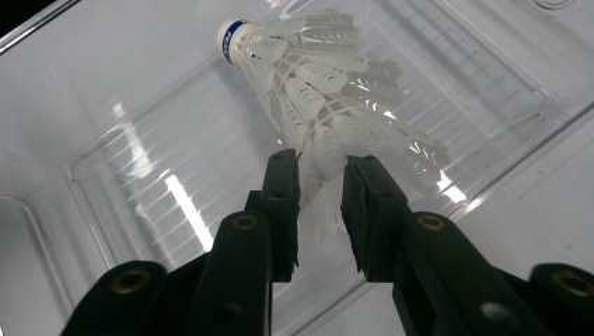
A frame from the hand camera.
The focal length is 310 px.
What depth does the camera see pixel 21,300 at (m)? 0.178 m
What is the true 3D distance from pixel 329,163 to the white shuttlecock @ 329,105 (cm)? 2.1 cm
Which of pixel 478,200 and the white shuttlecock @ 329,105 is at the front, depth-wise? the white shuttlecock @ 329,105
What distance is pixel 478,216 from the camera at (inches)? 6.1 in
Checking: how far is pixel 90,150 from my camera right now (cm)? 19.6 cm
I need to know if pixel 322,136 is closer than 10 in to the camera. yes
